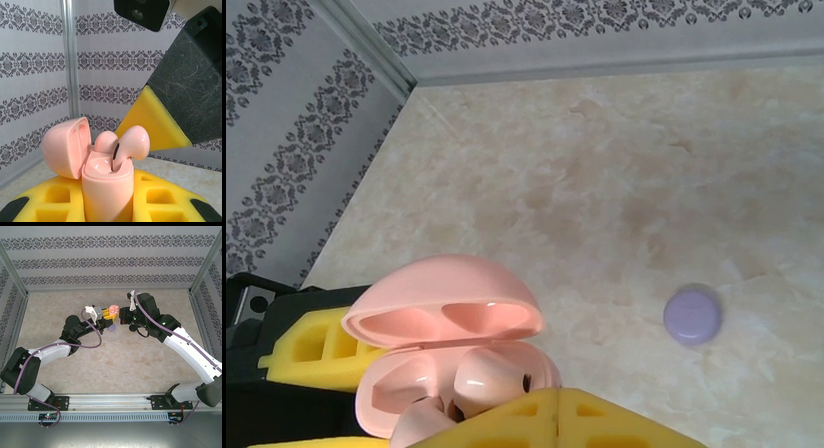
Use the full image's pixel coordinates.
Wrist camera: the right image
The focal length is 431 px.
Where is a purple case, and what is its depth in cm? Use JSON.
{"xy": [692, 314], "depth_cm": 37.7}
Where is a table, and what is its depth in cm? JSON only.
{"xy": [643, 145], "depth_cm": 50.7}
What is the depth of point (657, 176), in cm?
47.9
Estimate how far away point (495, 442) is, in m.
0.07
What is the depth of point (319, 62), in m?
0.69
